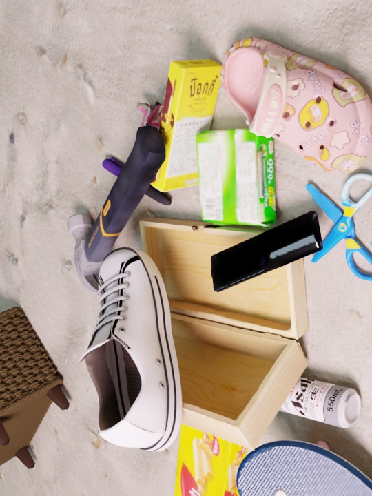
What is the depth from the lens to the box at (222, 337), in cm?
76.7
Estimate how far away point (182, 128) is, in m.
0.710
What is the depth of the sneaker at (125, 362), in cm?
71.2
